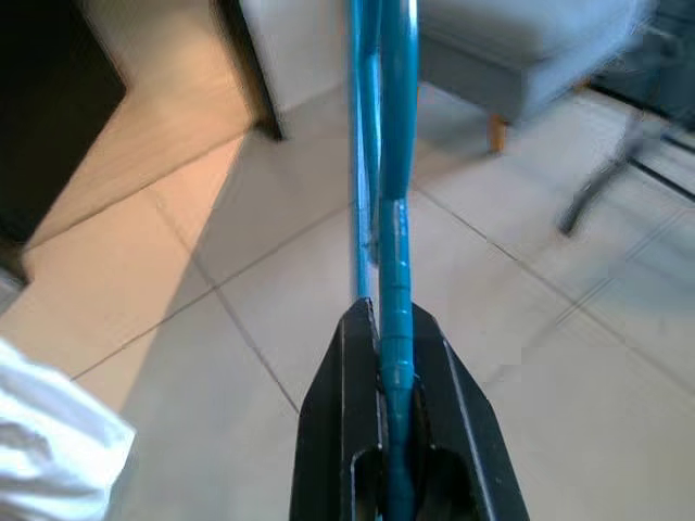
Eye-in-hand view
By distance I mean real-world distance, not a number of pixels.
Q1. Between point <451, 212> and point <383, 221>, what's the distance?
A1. 38.8 in.

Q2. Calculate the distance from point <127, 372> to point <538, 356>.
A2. 32.2 in.

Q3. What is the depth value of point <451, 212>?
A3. 40.6 in.

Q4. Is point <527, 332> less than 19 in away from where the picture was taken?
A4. No.

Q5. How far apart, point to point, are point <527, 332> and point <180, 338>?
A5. 28.0 in.

